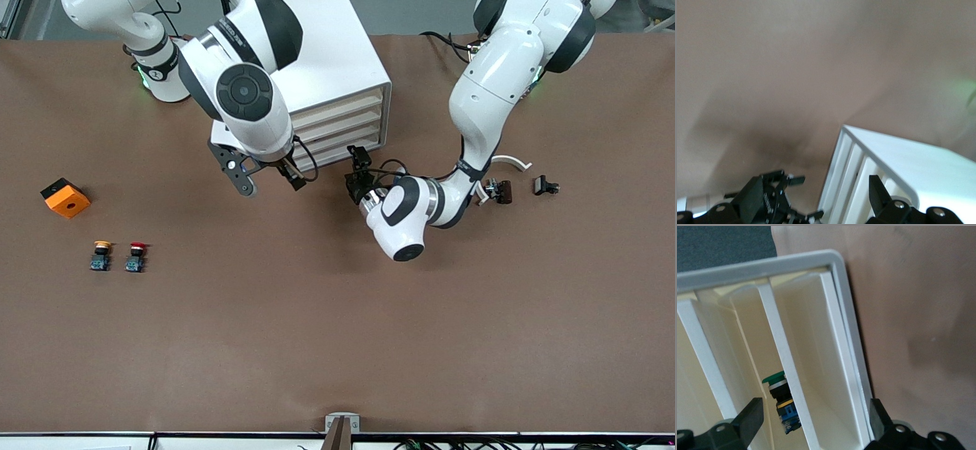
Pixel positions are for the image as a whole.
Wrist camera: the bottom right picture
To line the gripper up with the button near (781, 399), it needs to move two inches left.
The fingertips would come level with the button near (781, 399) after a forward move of three inches.
